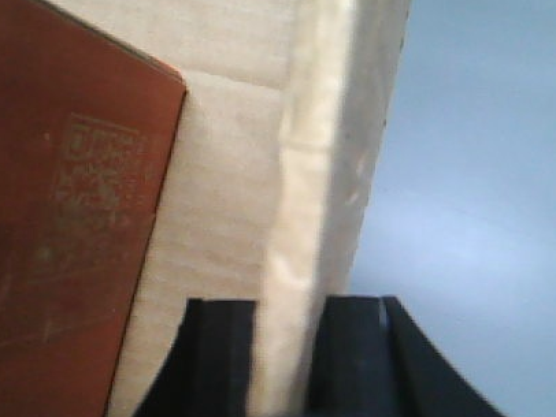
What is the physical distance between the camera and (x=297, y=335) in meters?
0.096

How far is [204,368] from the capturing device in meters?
0.097

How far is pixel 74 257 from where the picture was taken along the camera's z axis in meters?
0.235

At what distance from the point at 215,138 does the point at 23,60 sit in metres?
0.109

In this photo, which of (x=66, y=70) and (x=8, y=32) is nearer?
(x=8, y=32)

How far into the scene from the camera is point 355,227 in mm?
155

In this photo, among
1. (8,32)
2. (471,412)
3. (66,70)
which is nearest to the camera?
(471,412)

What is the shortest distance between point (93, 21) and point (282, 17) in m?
0.081

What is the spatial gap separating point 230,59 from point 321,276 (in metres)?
0.196

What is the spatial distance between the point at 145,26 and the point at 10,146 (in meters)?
0.123

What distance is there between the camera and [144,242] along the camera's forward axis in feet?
0.921

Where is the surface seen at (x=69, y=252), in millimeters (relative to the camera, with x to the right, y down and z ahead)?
(-70, 14, 230)

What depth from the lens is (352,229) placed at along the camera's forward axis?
14.4cm

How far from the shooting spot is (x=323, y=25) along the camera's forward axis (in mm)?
91

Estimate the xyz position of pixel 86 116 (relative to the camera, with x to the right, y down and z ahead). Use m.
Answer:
(-0.061, -0.030, 0.218)

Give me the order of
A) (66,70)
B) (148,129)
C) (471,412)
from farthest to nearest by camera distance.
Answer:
(148,129) > (66,70) > (471,412)

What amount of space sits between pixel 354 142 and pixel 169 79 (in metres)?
0.162

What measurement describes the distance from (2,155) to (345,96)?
112 mm

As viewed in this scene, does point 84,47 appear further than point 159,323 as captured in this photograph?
No

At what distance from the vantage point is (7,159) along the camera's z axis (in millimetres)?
175

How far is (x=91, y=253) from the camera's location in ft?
0.801

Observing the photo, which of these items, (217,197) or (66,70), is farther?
(217,197)

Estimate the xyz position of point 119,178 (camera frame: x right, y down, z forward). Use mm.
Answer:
(-58, -11, 248)
